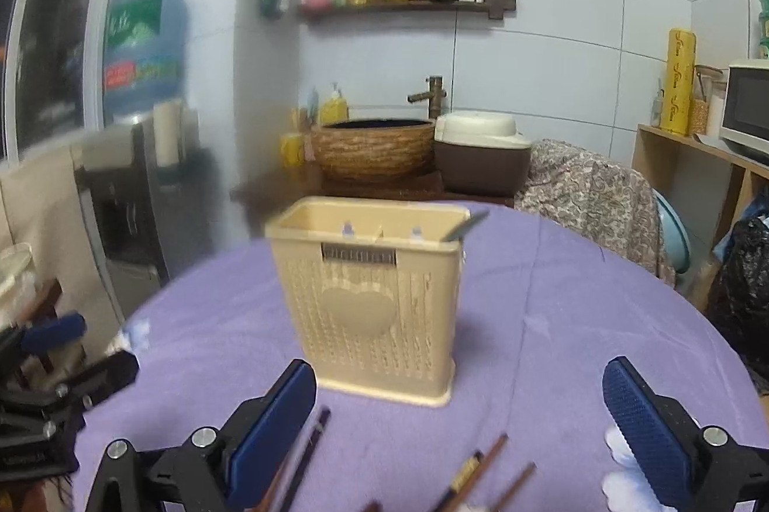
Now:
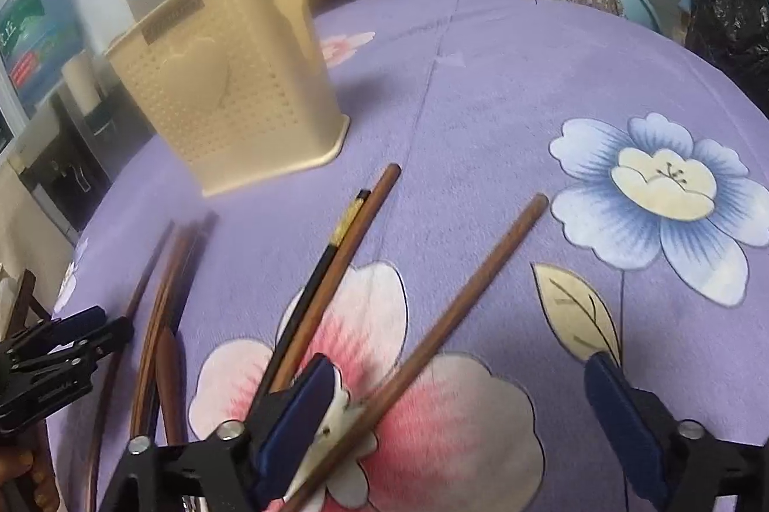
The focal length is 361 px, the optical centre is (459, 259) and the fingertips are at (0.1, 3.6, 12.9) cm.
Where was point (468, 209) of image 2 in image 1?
[548, 477]
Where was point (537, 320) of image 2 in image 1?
out of view
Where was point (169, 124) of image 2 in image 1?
[311, 327]
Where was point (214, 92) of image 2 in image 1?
[370, 330]
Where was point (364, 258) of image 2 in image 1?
[476, 500]
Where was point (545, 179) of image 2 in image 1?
[600, 462]
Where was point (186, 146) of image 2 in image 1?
[317, 346]
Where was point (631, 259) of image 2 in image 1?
out of view
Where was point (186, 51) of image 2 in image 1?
[360, 288]
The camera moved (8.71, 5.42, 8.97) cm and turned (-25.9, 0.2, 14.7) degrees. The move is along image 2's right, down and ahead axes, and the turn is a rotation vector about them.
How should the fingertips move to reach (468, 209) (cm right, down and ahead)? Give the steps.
In image 1: (548, 477)
Lens distortion: too large to triangulate
Depth by eye ≈ 18.1 cm
Right of the camera = (x - centre x) · depth / focal length = (468 - 459) · 18.1 / 361 = 0.5 cm
Down from the camera = (y - centre y) · depth / focal length = (209 - 259) · 18.1 / 361 = -2.5 cm
Offset = (right, down, depth) - fingertips = (0.5, -2.5, 18.1) - (0.1, 3.6, 12.9) = (0.4, -6.1, 5.2) cm
Is that point where the fingertips would close? no
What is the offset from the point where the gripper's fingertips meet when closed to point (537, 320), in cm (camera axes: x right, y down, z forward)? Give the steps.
In image 1: out of view, so can't triangulate
Depth by eye ≈ 14.0 cm
Right of the camera = (x - centre x) · depth / focal length = (537 - 459) · 14.0 / 361 = 3.0 cm
Down from the camera = (y - centre y) · depth / focal length = (320 - 259) · 14.0 / 361 = 2.4 cm
Offset = (right, down, depth) - fingertips = (3.0, 2.4, 14.0) - (0.1, 3.6, 12.9) = (2.9, -1.2, 1.1) cm
Is that point where the fingertips would close? maybe
